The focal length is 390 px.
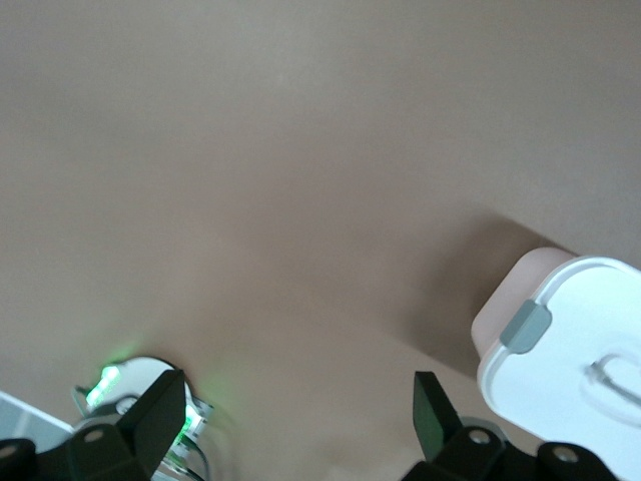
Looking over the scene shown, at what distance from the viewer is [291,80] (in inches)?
21.93

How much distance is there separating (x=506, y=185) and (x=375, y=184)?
7.61 inches

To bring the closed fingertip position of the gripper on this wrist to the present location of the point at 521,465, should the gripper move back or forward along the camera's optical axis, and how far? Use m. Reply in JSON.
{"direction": "back", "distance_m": 0.065}

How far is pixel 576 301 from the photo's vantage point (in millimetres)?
449

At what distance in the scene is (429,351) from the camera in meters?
0.65

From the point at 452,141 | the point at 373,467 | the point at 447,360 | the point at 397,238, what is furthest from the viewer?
the point at 373,467

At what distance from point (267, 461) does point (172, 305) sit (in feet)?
1.18

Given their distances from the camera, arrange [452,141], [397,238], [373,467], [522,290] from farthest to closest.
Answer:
[373,467] → [397,238] → [452,141] → [522,290]

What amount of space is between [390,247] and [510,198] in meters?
0.19

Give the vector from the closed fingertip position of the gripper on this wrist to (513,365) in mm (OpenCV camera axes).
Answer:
(245, 87, 312)

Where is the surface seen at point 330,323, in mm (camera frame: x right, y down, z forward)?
(11, 132, 656)

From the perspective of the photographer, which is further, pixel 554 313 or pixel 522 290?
pixel 522 290

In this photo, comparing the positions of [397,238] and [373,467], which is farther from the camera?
[373,467]

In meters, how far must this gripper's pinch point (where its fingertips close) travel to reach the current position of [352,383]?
0.55

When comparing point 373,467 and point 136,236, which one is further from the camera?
point 373,467

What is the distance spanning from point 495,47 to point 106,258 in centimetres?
68.2

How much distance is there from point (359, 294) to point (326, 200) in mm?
162

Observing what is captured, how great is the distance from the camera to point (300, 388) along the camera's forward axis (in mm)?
695

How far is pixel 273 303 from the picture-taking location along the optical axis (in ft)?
2.14

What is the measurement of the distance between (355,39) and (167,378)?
52.7 centimetres

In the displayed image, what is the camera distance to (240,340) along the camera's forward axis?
0.68 metres

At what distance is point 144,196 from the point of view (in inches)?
24.46

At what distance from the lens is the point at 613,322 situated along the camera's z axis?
45.5cm

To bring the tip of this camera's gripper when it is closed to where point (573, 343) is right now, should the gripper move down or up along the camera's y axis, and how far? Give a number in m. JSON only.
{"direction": "down", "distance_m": 0.057}

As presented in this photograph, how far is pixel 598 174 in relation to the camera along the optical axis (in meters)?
0.56

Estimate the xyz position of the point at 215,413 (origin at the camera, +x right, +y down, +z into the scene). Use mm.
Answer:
(-203, 316, 725)

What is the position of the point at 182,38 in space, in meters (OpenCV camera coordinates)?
(-0.202, -0.296, 0.553)
